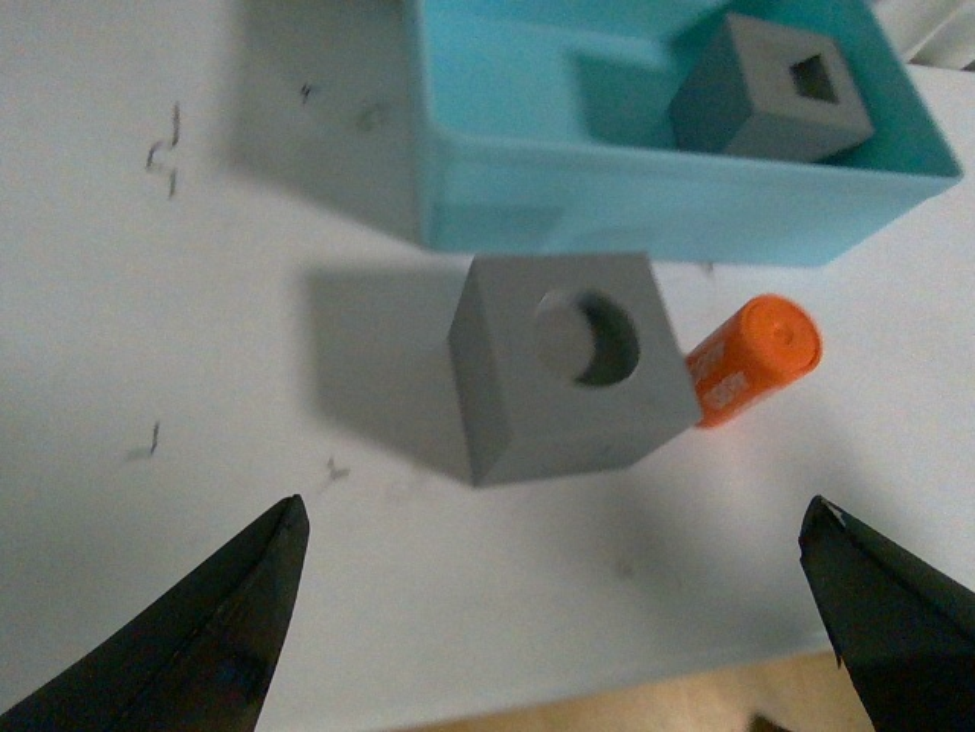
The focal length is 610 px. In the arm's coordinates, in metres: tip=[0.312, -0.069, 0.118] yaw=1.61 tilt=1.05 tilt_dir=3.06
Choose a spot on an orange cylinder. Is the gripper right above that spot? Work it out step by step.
Orange cylinder: pixel (767, 346)
Where the gripper would land: (400, 637)
Offset right in the picture ≈ 0.159 m
Offset up in the picture ≈ 0.128 m
Picture right, in the arm's axes = (cos(yaw), sin(yaw)) = (cos(1.61), sin(1.61)) = (-0.039, 0.999)
Picture up, in the arm's axes = (-sin(yaw), cos(yaw)) = (-0.999, -0.039)
Move = offset right · picture right + offset up · picture up = 0.159 · (-0.039, 0.999) + 0.128 · (-0.999, -0.039) = (-0.134, 0.154) m
Goal = tip + move = (0.312, -0.069) + (-0.134, 0.154) = (0.178, 0.085) m
Distance to move = √((-0.134)² + 0.154²) = 0.204 m
Lined up (within 0.02 m)? 0.204 ≥ 0.02, so no
